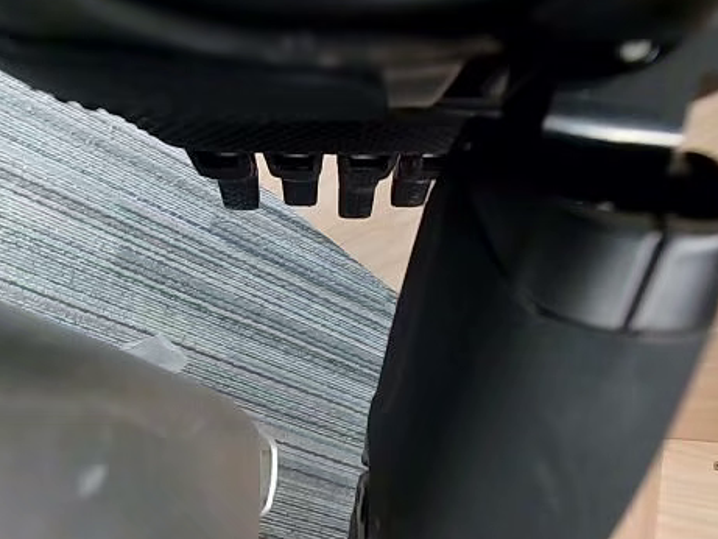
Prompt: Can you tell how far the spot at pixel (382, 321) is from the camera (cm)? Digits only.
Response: 62.8

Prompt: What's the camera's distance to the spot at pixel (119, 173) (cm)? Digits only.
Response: 49.8

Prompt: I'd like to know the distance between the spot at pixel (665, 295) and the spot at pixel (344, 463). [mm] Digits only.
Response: 566

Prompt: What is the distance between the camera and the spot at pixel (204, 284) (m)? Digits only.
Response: 0.521

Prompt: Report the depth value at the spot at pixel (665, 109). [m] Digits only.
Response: 0.049

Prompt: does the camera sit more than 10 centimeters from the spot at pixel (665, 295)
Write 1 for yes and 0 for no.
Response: 0

